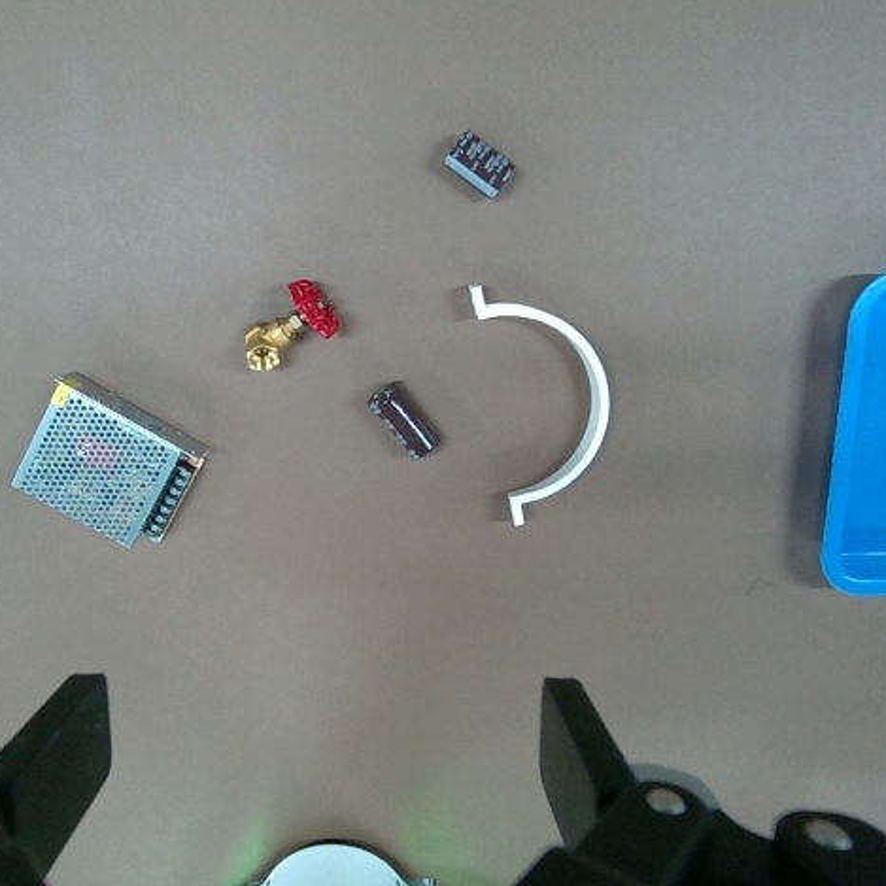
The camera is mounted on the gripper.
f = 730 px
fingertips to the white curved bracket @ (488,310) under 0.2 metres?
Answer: No
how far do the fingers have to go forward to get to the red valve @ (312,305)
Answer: 0.394 metres
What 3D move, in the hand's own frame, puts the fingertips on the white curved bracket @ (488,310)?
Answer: Right by 0.101 metres; up by 0.127 metres; forward by 0.416 metres
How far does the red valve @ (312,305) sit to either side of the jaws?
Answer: Left by 0.034 metres
